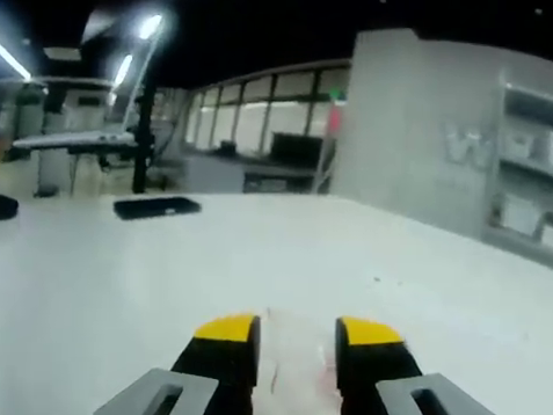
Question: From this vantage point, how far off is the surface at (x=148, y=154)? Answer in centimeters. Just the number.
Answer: 60.0

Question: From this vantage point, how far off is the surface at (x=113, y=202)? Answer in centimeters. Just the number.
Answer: 41.3

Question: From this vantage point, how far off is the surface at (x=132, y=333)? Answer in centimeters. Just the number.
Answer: 14.3

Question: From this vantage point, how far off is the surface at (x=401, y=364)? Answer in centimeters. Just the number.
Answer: 6.2

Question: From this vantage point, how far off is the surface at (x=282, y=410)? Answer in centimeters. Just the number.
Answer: 10.9

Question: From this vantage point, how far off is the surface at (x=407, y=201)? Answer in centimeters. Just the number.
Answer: 225.4

